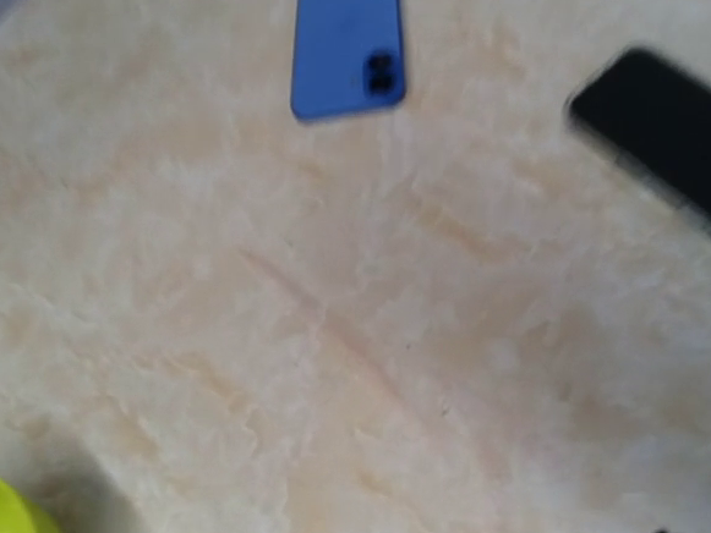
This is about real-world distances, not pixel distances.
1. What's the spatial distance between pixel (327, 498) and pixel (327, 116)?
0.218 m.
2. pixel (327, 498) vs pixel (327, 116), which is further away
Pixel (327, 116).
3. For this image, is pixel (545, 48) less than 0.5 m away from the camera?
Yes.
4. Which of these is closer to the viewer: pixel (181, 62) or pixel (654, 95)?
Pixel (654, 95).
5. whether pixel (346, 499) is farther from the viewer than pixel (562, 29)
No.
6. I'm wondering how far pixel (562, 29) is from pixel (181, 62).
0.264 m.
